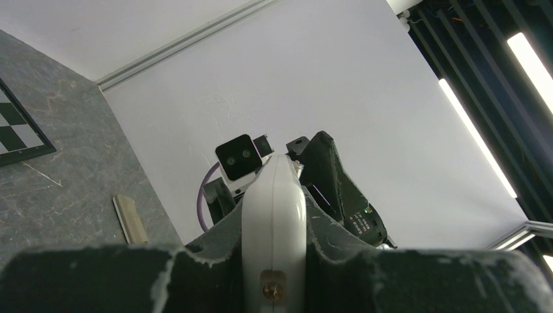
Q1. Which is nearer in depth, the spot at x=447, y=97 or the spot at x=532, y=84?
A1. The spot at x=447, y=97, by the look of it.

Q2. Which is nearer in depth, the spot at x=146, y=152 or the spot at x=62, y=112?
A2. The spot at x=62, y=112, by the look of it.

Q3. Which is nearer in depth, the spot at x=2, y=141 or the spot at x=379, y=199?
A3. The spot at x=2, y=141, by the look of it.

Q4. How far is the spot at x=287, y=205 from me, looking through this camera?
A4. Roughly 7.8 cm from the viewpoint.

